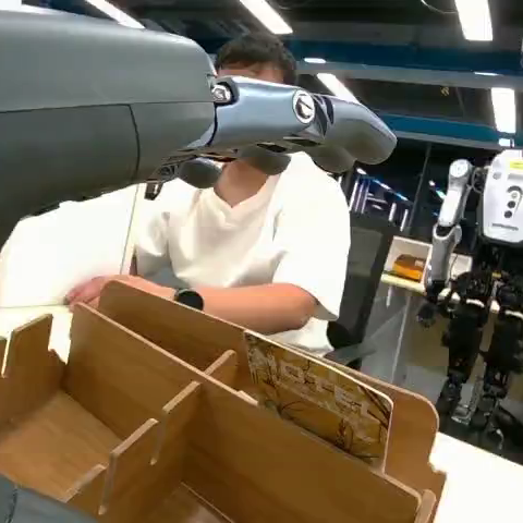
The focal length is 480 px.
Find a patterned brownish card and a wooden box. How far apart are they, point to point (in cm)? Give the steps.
Patterned brownish card: pixel (307, 391), depth ≈ 16.4 cm
Wooden box: pixel (228, 458), depth ≈ 20.2 cm
Difference in the image plane ≈ 5.0 cm
Depth difference = 20.2 - 16.4 = 3.8 cm
Straight-line distance = √(difference in the image plane² + depth difference²) = √(5.0² + 3.8²) = 6.3 cm
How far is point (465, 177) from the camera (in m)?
2.047
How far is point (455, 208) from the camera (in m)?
2.056
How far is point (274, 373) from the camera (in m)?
0.169
